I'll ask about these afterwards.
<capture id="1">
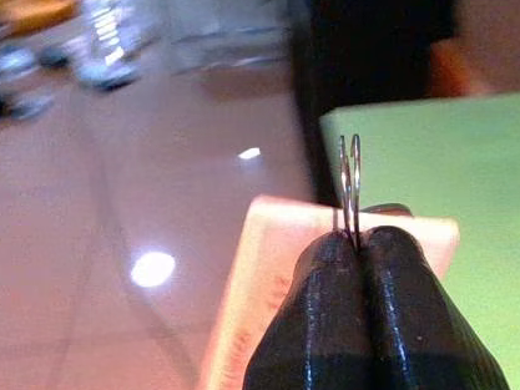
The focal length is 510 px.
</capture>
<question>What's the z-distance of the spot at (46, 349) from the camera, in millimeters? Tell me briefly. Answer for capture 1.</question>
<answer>Seen from the camera, the spot at (46, 349) lies at a depth of 937 mm.</answer>
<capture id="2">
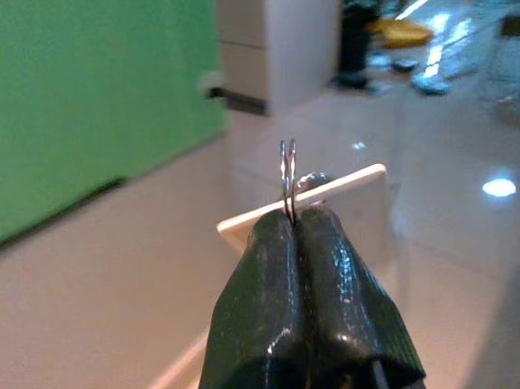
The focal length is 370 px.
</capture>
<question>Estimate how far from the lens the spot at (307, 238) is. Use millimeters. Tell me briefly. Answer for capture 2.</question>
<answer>Relative to the camera, the spot at (307, 238) sits at a depth of 76 mm.</answer>
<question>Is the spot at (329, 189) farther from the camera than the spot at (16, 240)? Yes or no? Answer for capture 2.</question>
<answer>no</answer>
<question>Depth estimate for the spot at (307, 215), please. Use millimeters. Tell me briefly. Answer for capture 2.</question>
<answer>The spot at (307, 215) is at a depth of 85 mm.</answer>
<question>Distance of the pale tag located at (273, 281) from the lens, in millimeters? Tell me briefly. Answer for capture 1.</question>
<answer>The z-distance from the camera to the pale tag located at (273, 281) is 121 mm.</answer>
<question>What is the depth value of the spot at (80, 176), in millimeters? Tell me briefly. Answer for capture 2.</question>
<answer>The range from the camera to the spot at (80, 176) is 416 mm.</answer>
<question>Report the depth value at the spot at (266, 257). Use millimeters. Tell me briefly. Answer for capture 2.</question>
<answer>Seen from the camera, the spot at (266, 257) lies at a depth of 69 mm.</answer>
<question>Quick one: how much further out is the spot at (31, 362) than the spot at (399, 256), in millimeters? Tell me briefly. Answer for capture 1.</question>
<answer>The extra depth of the spot at (31, 362) over the spot at (399, 256) is 844 mm.</answer>
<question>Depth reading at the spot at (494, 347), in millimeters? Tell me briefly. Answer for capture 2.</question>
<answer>The range from the camera to the spot at (494, 347) is 823 mm.</answer>
